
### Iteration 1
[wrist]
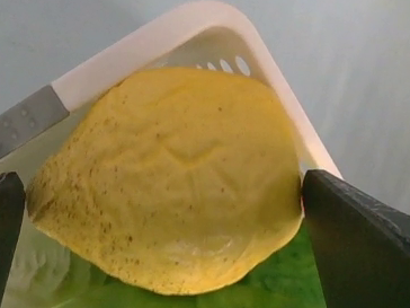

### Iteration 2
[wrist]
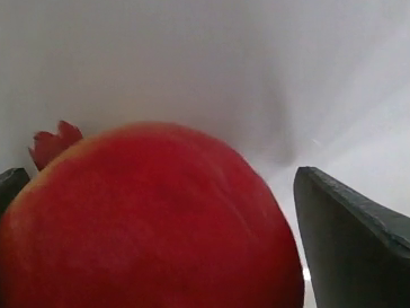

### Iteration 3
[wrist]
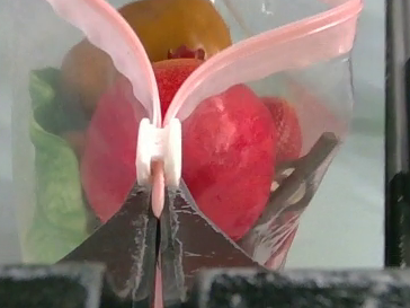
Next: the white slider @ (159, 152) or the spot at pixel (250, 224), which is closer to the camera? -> The white slider @ (159, 152)
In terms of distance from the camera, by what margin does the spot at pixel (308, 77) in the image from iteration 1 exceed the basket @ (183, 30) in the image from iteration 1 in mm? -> 104 mm
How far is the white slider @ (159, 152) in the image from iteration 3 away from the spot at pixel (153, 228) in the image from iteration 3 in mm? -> 22 mm
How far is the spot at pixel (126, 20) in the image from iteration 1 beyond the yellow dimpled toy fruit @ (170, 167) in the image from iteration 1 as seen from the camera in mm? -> 98 mm
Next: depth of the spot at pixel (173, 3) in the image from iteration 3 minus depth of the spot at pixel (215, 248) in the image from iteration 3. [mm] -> 137 mm
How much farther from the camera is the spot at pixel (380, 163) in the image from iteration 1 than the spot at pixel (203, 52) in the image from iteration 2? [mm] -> 132 mm
